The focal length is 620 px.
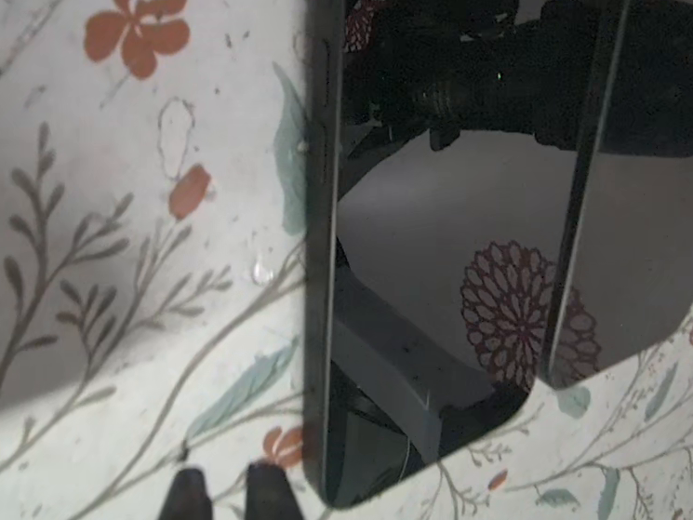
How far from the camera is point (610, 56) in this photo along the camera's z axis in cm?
15.3

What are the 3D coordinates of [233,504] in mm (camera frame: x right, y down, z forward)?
(-26, 49, 146)

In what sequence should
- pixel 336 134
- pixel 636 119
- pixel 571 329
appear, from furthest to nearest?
pixel 571 329
pixel 636 119
pixel 336 134

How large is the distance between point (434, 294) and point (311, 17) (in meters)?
0.069

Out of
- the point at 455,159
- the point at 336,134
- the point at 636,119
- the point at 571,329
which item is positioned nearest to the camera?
the point at 336,134

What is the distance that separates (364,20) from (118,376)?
7.4 cm

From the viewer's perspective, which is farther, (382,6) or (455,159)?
(455,159)

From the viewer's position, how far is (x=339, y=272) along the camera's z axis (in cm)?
13.0

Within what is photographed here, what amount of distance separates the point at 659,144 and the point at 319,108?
4.35 inches

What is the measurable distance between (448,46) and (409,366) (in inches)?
2.76

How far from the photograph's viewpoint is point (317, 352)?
0.142 meters

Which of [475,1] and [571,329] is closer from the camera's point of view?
[475,1]

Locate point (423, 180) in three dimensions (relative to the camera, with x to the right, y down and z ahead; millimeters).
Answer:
(15, -16, 133)

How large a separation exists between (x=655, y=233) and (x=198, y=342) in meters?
0.143

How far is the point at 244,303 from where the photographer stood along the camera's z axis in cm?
12.5

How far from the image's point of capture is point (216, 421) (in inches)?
5.21

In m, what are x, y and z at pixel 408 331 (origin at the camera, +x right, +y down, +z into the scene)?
(0.012, 0.014, 0.150)

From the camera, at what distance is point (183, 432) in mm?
128

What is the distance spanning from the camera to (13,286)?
93 millimetres

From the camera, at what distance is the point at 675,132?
185mm

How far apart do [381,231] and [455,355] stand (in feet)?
0.149

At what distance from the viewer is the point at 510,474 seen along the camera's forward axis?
21.9 cm

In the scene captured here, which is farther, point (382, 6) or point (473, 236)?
point (473, 236)
